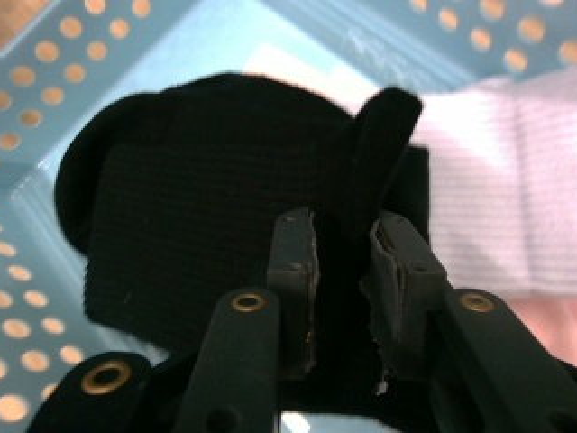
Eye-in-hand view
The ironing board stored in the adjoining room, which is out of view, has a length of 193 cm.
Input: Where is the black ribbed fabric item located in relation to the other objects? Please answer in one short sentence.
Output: The black ribbed fabric item is in a light blue basket, next to a white cloth.
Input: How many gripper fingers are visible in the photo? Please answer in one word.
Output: Two
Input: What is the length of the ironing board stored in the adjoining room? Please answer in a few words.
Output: It is 193 cm.
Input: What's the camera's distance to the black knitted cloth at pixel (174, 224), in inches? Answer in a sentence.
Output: Seen from the camera, the black knitted cloth at pixel (174, 224) lies at a depth of 5.4 in.
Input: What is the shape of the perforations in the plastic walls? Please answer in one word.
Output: Round
